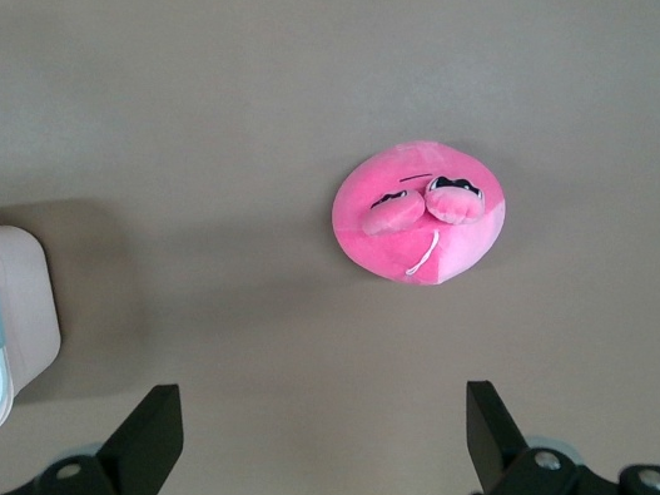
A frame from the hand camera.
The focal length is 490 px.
Operator: If a printed copy of the photo were rotated by 180 degrees once, where would the black-lidded eye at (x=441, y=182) be, left or right?
Robot: left
Operator: Looking at a transparency of this image from its reverse side, is the black-lidded eye to the left or right?
Robot: left
Operator: Which direction in the picture, right or left, would the toy travel if it were pushed directly away from the gripper?
Robot: right
Operator: Would packing the toy away shrink the tally of items left of the gripper in the camera's view?
Robot: no
